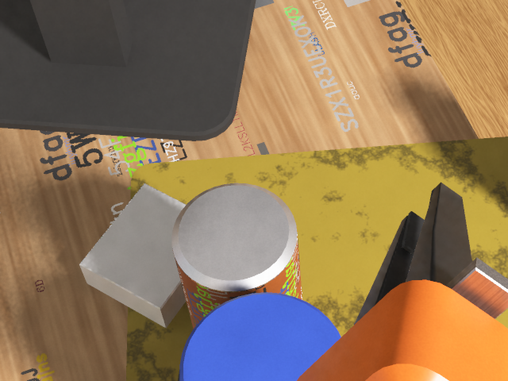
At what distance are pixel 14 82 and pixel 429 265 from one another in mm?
494

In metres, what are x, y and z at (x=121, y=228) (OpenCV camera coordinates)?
(-0.083, 0.024, 0.699)

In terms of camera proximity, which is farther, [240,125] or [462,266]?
[240,125]

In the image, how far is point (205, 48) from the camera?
0.796 metres

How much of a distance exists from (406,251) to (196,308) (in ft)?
0.665

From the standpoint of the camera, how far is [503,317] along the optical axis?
2.215 feet

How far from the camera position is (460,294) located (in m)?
0.341

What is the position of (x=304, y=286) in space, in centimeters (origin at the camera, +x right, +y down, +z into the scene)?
(3.2, 6.0, 69.6)

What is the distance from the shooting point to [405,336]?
1.040ft

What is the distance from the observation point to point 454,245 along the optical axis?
0.390m

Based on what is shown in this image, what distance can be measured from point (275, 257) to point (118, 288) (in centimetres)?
14.7

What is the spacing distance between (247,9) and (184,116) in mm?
105

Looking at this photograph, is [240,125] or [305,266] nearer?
[305,266]

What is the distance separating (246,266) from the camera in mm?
567

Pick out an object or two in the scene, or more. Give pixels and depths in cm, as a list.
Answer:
- box [140, 257]: 68.6 cm

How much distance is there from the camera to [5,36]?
2.677 ft

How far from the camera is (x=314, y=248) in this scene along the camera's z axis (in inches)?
27.98

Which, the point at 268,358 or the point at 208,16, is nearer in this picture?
the point at 268,358
